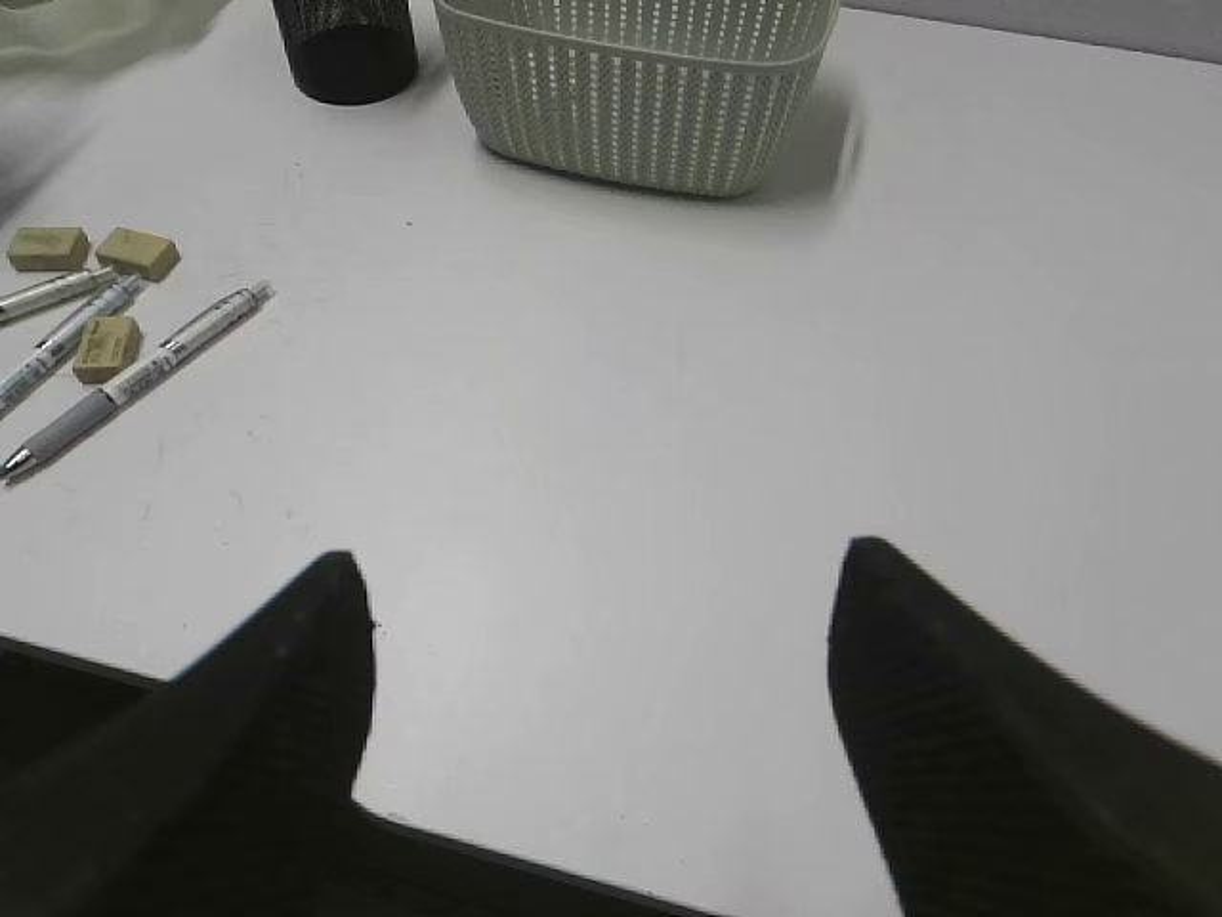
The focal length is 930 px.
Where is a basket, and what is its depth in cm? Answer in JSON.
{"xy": [631, 88], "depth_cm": 45.9}
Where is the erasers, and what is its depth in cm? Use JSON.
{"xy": [48, 247], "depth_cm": 46.7}
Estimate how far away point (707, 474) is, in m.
0.400
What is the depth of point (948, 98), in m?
0.571
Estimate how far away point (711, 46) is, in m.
0.582
